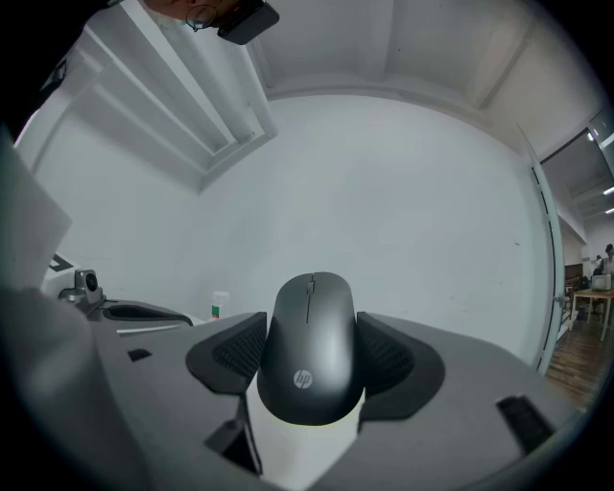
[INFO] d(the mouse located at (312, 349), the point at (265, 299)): 67.6 cm
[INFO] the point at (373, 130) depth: 73.7 cm
